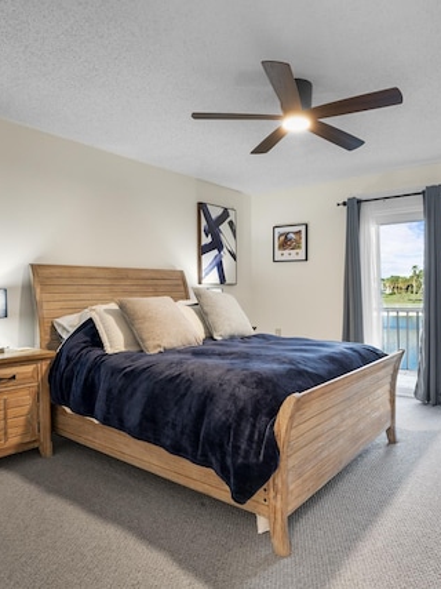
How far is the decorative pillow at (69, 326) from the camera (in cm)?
338.1
